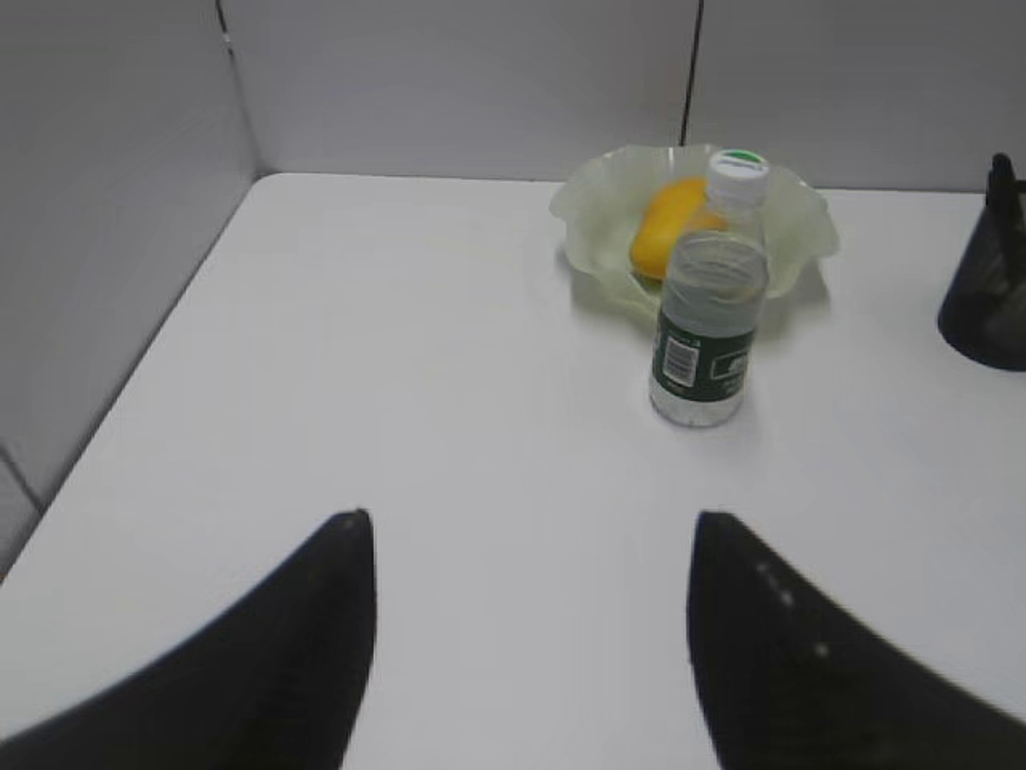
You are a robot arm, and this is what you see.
The physical width of the bottle seen at <717, 276> comes out to 5.6 cm.
